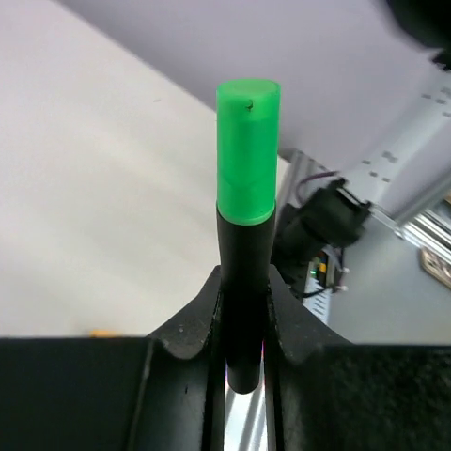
1. Tell me the distance from the viewpoint to the green cap. I need it in cm. Leave out the unit.
7.7
2. Would you mind estimating how wide the green cap is, in cm? Leave out the unit.
1.4
3. Looking at this picture, how long is the green cap, in cm? Leave out the unit.
3.5
